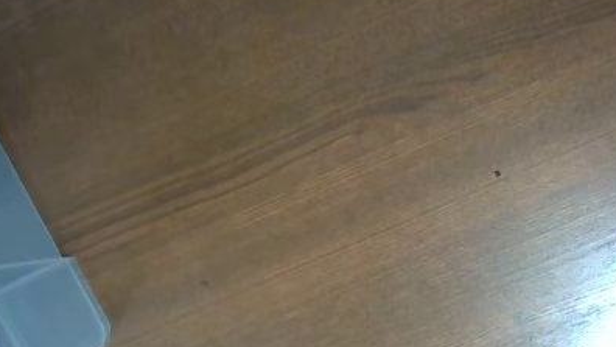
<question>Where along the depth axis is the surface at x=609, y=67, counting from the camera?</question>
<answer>That's 35.0 centimetres.</answer>
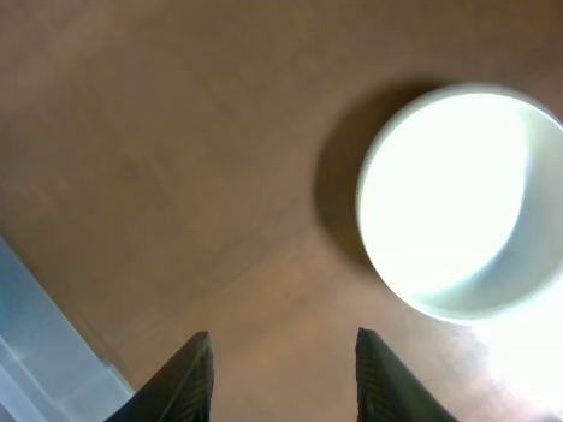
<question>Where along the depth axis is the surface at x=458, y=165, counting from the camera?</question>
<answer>That's 38.0 centimetres.</answer>
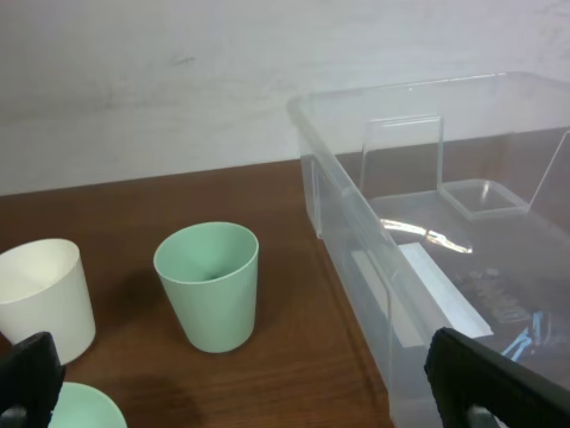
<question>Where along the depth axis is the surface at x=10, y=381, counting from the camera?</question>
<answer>That's 7.1 centimetres.</answer>
